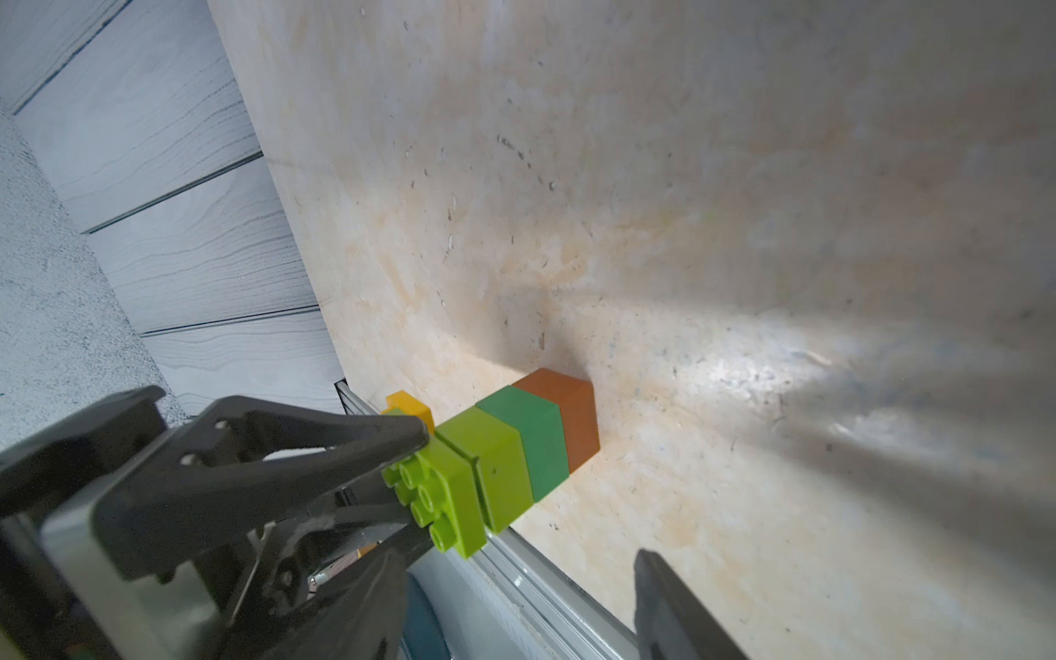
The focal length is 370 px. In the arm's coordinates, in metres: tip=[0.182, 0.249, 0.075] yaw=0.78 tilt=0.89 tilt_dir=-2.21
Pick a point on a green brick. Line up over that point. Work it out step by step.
Green brick: at (526, 411)
Where the gripper would land: (665, 440)
Gap right in the picture: about -0.041 m
Gap up in the picture: about 0.000 m
Picture right, in the arm's axes = (cos(yaw), sin(yaw)) = (cos(0.78), sin(0.78)) = (0.711, 0.703)
Picture up, in the arm's axes = (-sin(yaw), cos(yaw)) = (-0.703, 0.711)
Move = gap right * picture right + gap up * picture up = -0.041 * (0.711, 0.703) + 0.000 * (-0.703, 0.711) = (-0.029, -0.029) m
New position = tip + move = (0.182, 0.249) + (-0.029, -0.029) = (0.153, 0.220) m
Length of the move = sqrt((-0.029)^2 + (-0.029)^2) = 0.041 m
Lined up to begin with (within 0.02 m)? 0.041 >= 0.02, so no
